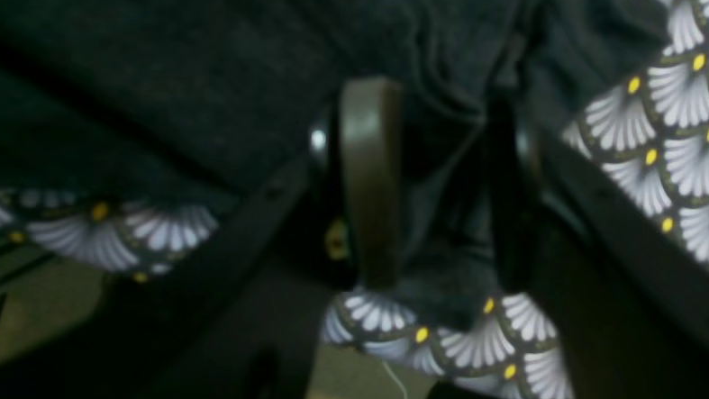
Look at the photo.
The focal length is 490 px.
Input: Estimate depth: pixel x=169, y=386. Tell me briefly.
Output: The range from the camera to pixel x=169, y=386 is 5.8 centimeters.
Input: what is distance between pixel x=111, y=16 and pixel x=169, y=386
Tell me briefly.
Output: From pixel x=111, y=16 to pixel x=169, y=386 it is 12.2 centimeters.
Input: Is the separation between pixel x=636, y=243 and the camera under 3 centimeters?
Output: no
